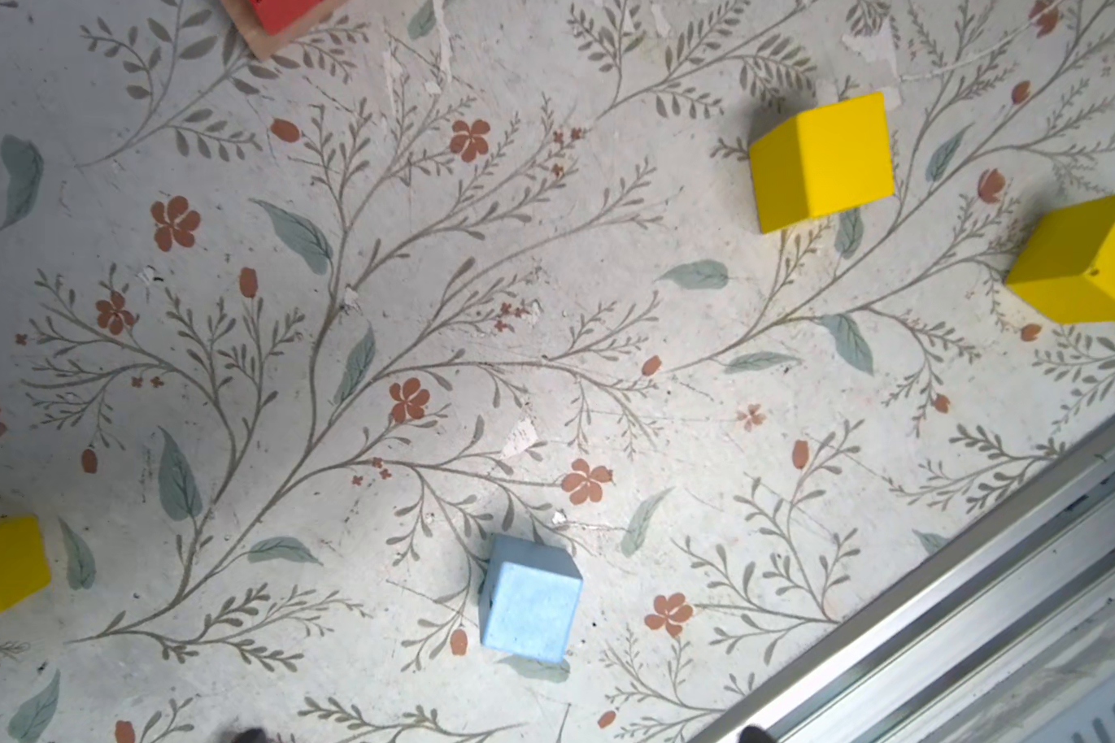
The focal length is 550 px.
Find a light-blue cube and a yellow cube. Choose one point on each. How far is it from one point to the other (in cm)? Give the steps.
Light-blue cube: at (529, 597), depth ≈ 18.8 cm
Yellow cube: at (1104, 252), depth ≈ 18.8 cm
Difference across the image ≈ 22.6 cm
Depth difference = 18.8 − 18.8 = 0.0 cm
Total distance = √(difference across the image² + depth difference²) = √(22.6² + 0.0²) = 22.6 cm
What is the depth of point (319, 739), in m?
0.221
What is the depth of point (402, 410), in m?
0.204
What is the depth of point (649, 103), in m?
0.196
